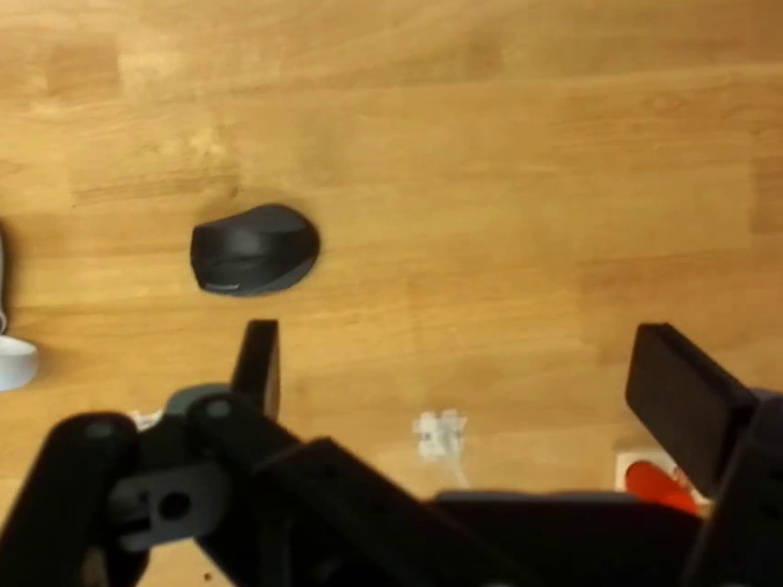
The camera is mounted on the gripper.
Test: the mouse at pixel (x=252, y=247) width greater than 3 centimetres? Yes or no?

Yes.

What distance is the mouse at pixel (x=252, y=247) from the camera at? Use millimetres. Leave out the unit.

512

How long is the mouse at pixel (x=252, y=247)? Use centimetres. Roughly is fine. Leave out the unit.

10

